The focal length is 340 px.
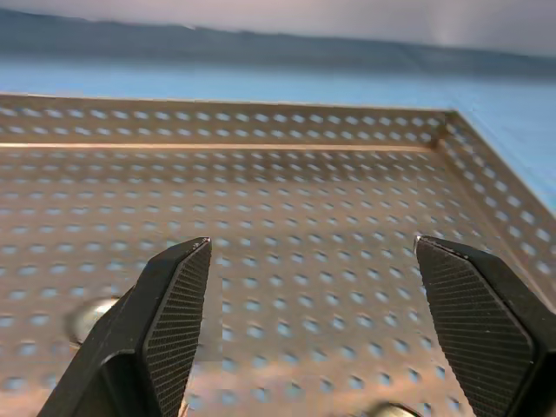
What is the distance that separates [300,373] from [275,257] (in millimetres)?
78

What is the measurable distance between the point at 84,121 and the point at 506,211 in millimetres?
342

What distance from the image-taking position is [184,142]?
11.78 inches

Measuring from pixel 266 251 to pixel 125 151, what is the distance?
5.93 inches

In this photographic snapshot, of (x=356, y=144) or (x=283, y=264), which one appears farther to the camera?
(x=356, y=144)

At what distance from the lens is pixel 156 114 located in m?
0.28

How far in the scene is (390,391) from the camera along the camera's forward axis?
0.609 ft

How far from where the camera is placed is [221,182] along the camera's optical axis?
0.930 feet

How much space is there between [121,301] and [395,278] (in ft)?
0.68

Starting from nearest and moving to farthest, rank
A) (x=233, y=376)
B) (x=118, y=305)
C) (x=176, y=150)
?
(x=118, y=305)
(x=233, y=376)
(x=176, y=150)

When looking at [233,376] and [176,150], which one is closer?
[233,376]

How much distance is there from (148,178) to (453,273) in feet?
0.80

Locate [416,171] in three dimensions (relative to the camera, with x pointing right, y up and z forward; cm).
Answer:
(13.4, 3.5, 32.2)

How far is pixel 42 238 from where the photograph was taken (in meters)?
0.23

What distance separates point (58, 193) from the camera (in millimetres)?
252

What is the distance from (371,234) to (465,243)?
7.5 centimetres

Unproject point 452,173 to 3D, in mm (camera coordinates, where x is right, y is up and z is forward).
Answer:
(167, 34, 321)

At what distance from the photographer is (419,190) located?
306 mm

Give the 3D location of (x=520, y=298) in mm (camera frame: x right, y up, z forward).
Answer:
(48, -17, 66)

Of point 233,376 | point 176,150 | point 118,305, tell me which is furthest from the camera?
point 176,150

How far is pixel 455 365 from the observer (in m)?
0.08

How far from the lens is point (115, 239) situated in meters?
0.23

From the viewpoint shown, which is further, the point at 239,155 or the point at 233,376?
the point at 239,155
